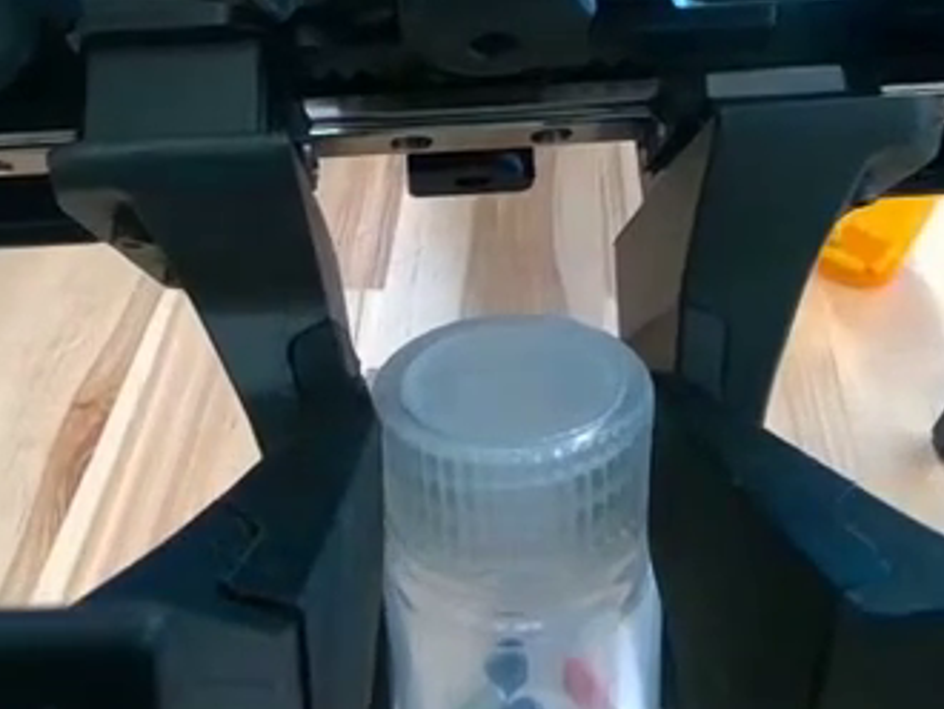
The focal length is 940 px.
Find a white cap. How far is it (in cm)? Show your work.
Pixel: (510, 395)
Opposite edges: (513, 318), (513, 570)
Apparent size = 570 - 318 = 252 px
Actual size ≈ 3.0 cm
Depth = focal length · actual size / apparent size = 940 · 3.0 / 252 = 11.2 cm
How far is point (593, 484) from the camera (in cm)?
9.7
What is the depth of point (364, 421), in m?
0.093
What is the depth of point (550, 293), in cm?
37.7
